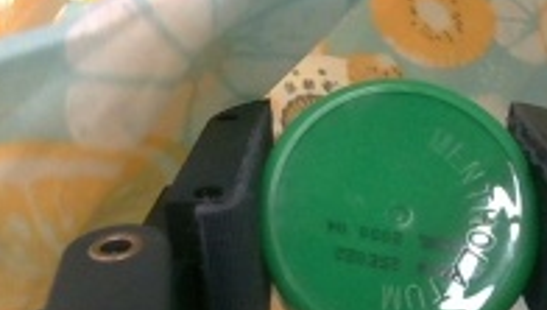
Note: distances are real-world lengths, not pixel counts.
Checking: how far is the spot at (x=514, y=210) from the spot at (x=498, y=230)? Approx. 0.004 m.
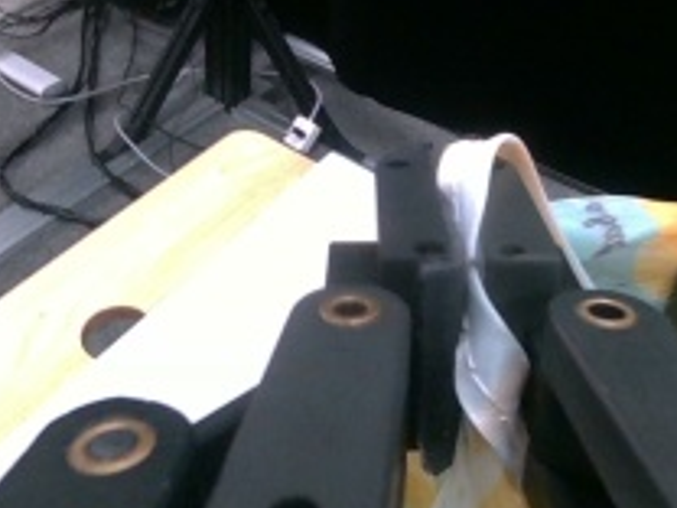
Checking: how far is the spot at (x=187, y=503) from the spot at (x=105, y=115)? Approx. 1.679 m.
